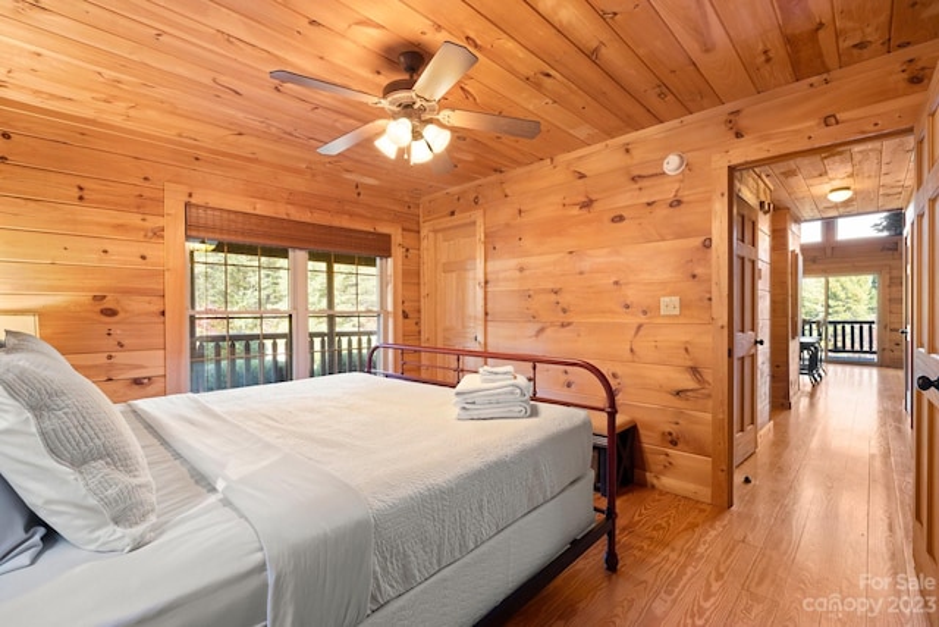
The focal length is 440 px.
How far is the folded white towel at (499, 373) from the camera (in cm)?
205.3
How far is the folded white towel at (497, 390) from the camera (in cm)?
191.6
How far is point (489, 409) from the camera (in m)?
1.893
